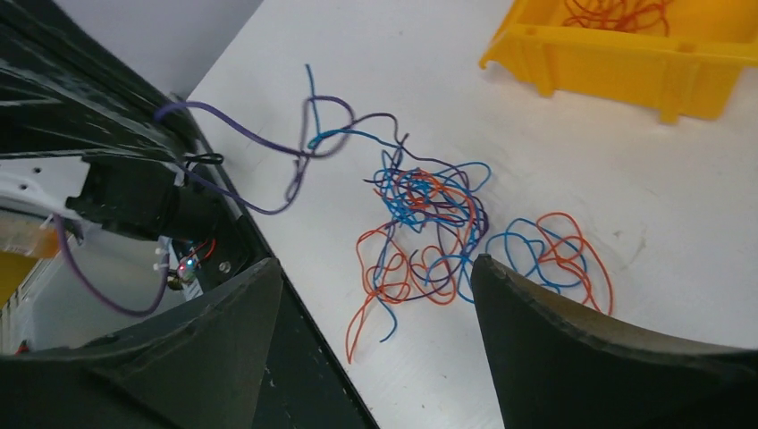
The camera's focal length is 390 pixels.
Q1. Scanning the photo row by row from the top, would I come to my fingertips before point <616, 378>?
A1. Yes.

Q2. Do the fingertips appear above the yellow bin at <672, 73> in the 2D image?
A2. No.

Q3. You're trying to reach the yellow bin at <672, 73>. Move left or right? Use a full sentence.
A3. Compared with the jaws, the yellow bin at <672, 73> is off to the right.

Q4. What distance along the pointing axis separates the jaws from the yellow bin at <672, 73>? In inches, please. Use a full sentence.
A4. Ignoring sideways offset, the yellow bin at <672, 73> is ahead of the fingertips along the gripper's pointing direction by 4.9 inches.

